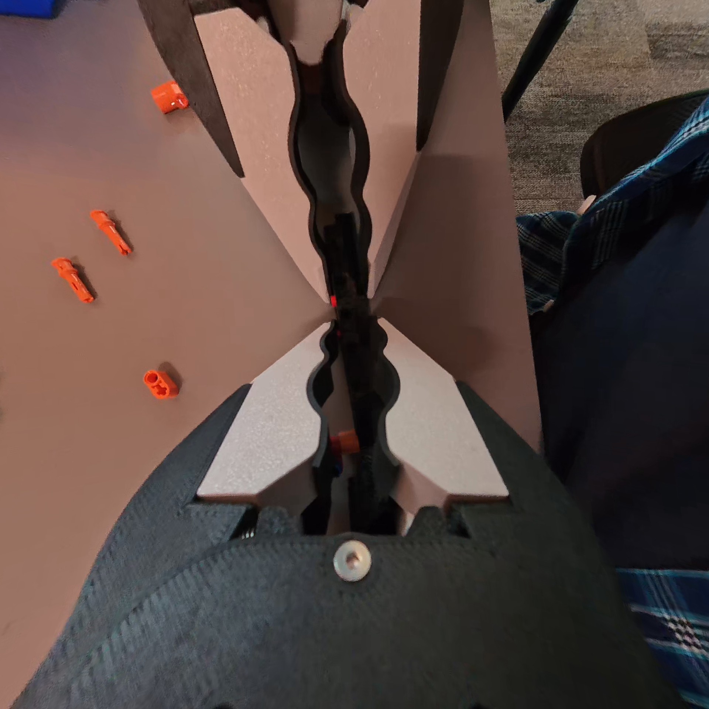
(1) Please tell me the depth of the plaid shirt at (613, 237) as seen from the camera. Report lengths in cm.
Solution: Close to 16.7 cm.
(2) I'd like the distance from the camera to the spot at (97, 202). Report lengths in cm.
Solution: Roughly 15.9 cm from the viewpoint.
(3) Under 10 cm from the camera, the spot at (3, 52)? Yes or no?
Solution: no
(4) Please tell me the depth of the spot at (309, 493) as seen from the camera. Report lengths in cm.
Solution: Looks like 7.3 cm.
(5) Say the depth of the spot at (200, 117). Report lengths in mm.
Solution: It's roughly 98 mm from the lens.
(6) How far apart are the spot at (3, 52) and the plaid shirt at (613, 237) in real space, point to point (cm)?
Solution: About 35.8 cm apart.
